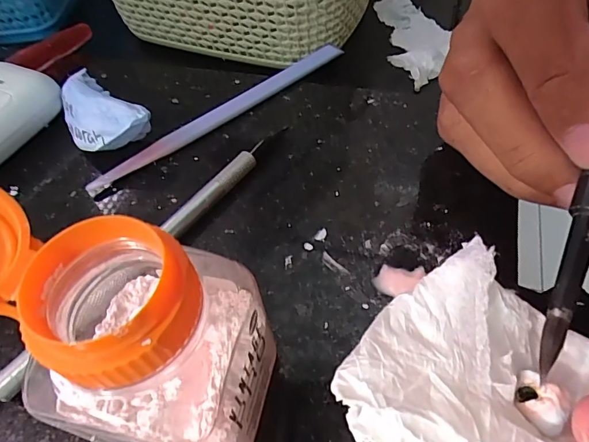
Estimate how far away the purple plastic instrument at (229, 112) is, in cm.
19.9
